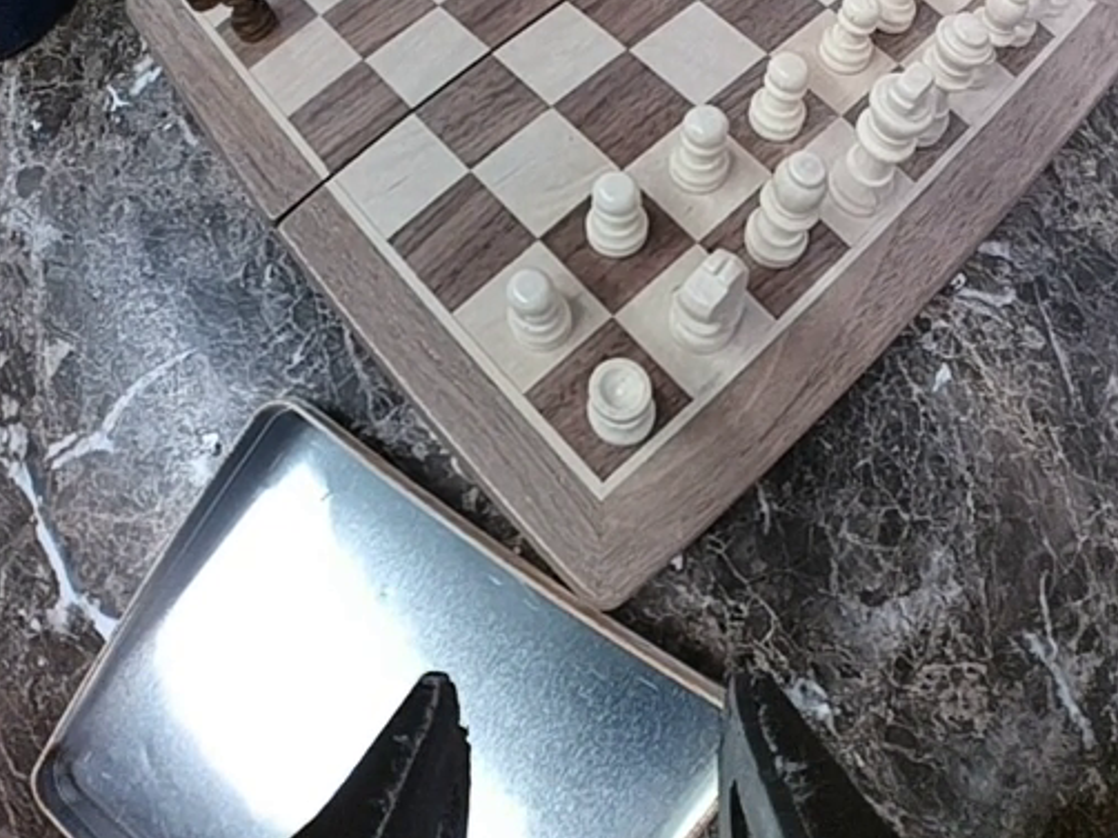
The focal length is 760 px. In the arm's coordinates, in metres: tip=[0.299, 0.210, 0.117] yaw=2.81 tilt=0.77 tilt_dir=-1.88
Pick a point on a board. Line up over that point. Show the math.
Board: at (430, 110)
Where the gripper would land: (605, 643)
Error right in the picture: about -0.050 m
Error up in the picture: about 0.150 m
Picture right, in the arm's axes = (cos(yaw), sin(yaw)) = (cos(2.81), sin(2.81)) = (-0.946, 0.326)
Picture up, in the arm's axes = (-sin(yaw), cos(yaw)) = (-0.326, -0.946)
Move = error right * picture right + error up * picture up = -0.050 * (-0.946, 0.326) + 0.150 * (-0.326, -0.946) = (-0.002, -0.158) m
New position = tip + move = (0.299, 0.210) + (-0.002, -0.158) = (0.297, 0.052) m
Length of the move = sqrt((-0.002)^2 + (-0.158)^2) = 0.158 m
Already lined up (within 0.02 m)? 0.158 >= 0.02, so no
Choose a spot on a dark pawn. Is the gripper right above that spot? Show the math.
Dark pawn: at (252, 18)
Where the gripper would land: (605, 643)
Error right in the picture: about -0.115 m
Error up in the picture: about 0.190 m
Picture right, in the arm's axes = (cos(yaw), sin(yaw)) = (cos(2.81), sin(2.81)) = (-0.946, 0.326)
Picture up, in the arm's axes = (-sin(yaw), cos(yaw)) = (-0.326, -0.946)
Move = error right * picture right + error up * picture up = -0.115 * (-0.946, 0.326) + 0.190 * (-0.326, -0.946) = (0.047, -0.217) m
New position = tip + move = (0.299, 0.210) + (0.047, -0.217) = (0.346, -0.007) m
Length of the move = sqrt(0.047^2 + (-0.217)^2) = 0.222 m
Lined up (within 0.02 m)? 0.222 >= 0.02, so no
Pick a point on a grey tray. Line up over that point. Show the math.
Grey tray: at (316, 581)
Where the gripper would land: (605, 643)
Error right in the picture: about -0.083 m
Error up in the picture: about 0.014 m
Picture right, in the arm's axes = (cos(yaw), sin(yaw)) = (cos(2.81), sin(2.81)) = (-0.946, 0.326)
Picture up, in the arm's axes = (-sin(yaw), cos(yaw)) = (-0.326, -0.946)
Move = error right * picture right + error up * picture up = -0.083 * (-0.946, 0.326) + 0.014 * (-0.326, -0.946) = (0.074, -0.040) m
New position = tip + move = (0.299, 0.210) + (0.074, -0.040) = (0.373, 0.170) m
Length of the move = sqrt(0.074^2 + (-0.040)^2) = 0.084 m
Already lined up (within 0.02 m)? 0.084 >= 0.02, so no
